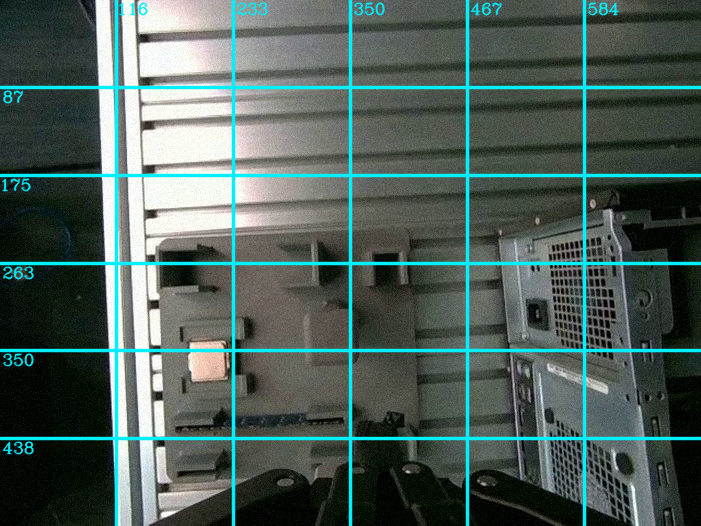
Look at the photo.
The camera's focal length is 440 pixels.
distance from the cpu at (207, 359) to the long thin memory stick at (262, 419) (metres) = 0.068
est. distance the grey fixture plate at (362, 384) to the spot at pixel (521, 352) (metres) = 0.135
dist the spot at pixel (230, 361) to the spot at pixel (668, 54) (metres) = 0.481
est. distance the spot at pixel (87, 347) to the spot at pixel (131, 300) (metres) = 1.015
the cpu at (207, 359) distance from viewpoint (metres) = 0.360
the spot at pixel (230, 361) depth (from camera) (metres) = 0.363
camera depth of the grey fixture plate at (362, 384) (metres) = 0.375
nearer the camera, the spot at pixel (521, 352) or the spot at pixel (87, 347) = spot at pixel (521, 352)
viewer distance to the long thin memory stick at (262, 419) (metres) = 0.367
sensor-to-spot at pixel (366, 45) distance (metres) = 0.392
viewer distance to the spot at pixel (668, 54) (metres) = 0.395
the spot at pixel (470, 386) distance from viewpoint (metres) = 0.384
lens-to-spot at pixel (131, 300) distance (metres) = 0.385
